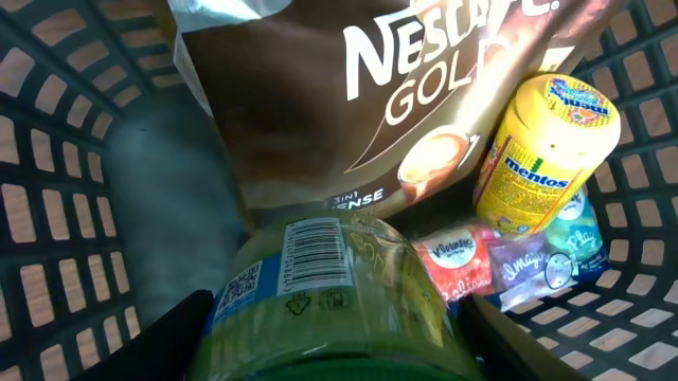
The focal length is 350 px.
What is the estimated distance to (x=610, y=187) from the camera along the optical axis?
10.71 inches

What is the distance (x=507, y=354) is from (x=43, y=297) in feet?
0.577

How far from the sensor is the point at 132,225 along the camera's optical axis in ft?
0.719

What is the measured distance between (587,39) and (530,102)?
0.051 metres

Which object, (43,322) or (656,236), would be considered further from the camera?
(656,236)

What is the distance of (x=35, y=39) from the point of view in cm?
14.9

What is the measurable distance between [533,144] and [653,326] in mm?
142

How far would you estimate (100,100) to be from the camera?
0.649 ft

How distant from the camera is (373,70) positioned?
0.124m

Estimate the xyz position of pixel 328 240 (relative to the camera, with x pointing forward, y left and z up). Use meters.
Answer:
(0.086, 0.003, -0.012)

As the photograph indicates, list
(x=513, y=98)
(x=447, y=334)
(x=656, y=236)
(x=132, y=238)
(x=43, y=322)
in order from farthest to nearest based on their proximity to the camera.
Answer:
(x=656, y=236)
(x=132, y=238)
(x=513, y=98)
(x=43, y=322)
(x=447, y=334)

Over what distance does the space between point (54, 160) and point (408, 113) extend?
17.6 cm

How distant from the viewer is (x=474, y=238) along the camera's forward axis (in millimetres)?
229

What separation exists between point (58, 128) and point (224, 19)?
143 mm

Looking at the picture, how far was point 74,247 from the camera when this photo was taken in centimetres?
17.0

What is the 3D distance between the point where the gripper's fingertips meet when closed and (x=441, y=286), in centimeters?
14.2

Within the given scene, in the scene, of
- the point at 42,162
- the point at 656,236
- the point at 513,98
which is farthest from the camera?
the point at 656,236

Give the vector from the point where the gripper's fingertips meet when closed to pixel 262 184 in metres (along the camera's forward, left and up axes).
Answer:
(0.046, 0.031, 0.036)

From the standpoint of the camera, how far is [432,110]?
0.555 ft

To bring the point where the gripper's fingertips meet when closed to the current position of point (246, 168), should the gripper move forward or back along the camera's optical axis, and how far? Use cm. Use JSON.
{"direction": "forward", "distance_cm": 3.6}

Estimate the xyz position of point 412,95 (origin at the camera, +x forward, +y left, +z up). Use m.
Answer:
(0.150, -0.031, 0.042)

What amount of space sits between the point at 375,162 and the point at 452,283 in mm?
109

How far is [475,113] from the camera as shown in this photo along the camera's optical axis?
0.187 m

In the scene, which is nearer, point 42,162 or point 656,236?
point 42,162

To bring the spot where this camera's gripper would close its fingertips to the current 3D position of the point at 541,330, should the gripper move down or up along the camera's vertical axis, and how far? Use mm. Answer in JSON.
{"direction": "down", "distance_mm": 59}

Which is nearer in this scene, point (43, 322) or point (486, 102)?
point (43, 322)

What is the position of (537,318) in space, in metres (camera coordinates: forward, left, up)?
(0.239, -0.138, -0.089)
